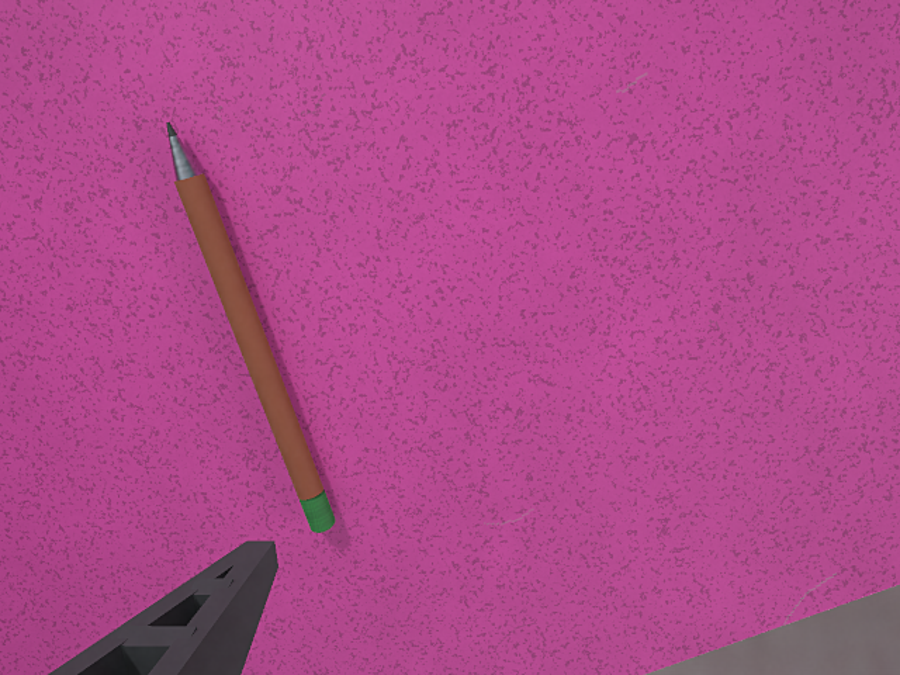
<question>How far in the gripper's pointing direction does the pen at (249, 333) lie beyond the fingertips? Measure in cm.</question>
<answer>11.6 centimetres forward.</answer>
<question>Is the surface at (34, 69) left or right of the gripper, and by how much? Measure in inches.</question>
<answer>Estimate: 5.9 inches to the left.</answer>
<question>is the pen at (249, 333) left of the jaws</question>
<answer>Yes.</answer>
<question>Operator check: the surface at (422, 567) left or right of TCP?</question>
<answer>Looks like left.</answer>
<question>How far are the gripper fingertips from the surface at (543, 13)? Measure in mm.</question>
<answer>Close to 147 millimetres.</answer>
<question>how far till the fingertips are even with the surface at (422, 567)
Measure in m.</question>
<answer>Roughly 0.118 metres.</answer>
